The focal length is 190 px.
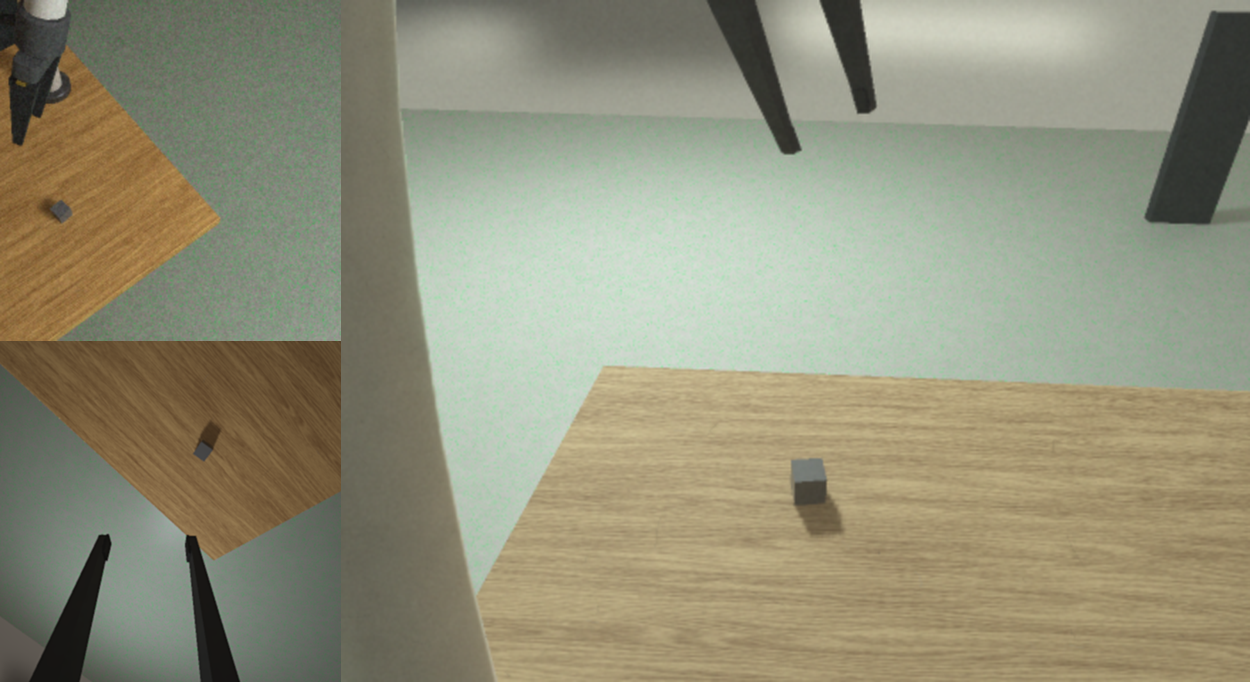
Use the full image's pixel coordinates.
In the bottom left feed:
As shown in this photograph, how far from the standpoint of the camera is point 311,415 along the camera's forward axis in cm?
35.6

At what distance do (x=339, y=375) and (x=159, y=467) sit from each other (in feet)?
1.155

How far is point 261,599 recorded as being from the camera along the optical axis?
142.0 cm

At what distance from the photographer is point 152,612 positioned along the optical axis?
1866 millimetres

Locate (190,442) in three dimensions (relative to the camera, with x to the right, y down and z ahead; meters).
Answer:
(0.043, -0.154, 0.425)

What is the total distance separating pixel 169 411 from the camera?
0.404 meters

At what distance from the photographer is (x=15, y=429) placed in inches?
48.17

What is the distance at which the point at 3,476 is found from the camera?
4.819 feet

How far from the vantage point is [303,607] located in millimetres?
1360

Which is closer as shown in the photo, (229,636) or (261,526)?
(261,526)

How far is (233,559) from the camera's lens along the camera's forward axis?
1.308 meters

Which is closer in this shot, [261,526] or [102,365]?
[102,365]

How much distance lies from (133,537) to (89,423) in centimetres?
106.6

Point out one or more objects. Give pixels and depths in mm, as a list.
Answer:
- block (203, 450): 398 mm

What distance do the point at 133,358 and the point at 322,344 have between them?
12.58 inches

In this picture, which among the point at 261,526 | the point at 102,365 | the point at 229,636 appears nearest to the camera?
the point at 102,365

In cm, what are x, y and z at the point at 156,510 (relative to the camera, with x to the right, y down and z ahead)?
(-9.8, -0.8, 126.6)

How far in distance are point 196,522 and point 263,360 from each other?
1.166ft
